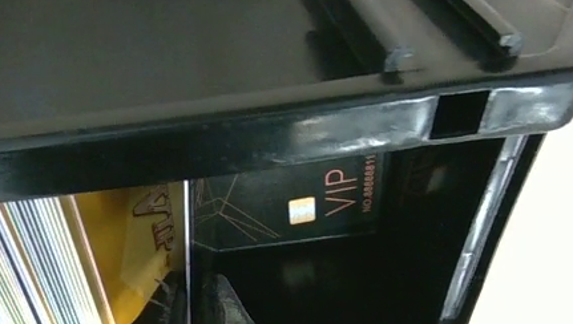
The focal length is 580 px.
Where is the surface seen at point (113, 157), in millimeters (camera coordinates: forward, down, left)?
(73, -1, 23)

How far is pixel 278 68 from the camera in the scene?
9.4 centimetres

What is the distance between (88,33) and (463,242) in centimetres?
10.5

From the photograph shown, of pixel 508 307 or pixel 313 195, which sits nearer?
pixel 313 195

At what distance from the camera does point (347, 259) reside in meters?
0.196

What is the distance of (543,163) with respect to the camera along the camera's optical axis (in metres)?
0.207

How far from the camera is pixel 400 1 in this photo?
9.6 centimetres

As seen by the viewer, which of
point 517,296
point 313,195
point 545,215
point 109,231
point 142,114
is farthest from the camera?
point 517,296

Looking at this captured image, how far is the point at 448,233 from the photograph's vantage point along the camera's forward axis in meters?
0.159

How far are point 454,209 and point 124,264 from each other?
8.5 cm

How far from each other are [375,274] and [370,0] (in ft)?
0.388

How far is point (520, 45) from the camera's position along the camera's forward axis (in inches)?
3.33

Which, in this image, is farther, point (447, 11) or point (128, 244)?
point (128, 244)

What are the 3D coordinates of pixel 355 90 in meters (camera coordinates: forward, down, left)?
(0.078, -0.009, -0.008)

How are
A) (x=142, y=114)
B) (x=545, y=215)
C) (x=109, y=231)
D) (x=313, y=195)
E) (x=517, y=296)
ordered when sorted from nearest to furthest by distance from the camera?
(x=142, y=114) → (x=109, y=231) → (x=313, y=195) → (x=545, y=215) → (x=517, y=296)

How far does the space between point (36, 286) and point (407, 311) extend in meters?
0.116

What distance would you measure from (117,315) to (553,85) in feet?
0.324

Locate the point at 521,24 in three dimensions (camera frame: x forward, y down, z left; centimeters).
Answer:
(9.4, -2.0, -3.4)

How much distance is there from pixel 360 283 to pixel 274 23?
10.9cm

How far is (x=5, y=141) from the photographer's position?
0.069 metres

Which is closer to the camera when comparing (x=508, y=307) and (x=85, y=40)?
(x=85, y=40)

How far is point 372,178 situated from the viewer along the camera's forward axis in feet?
0.611

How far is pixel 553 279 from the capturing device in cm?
25.6
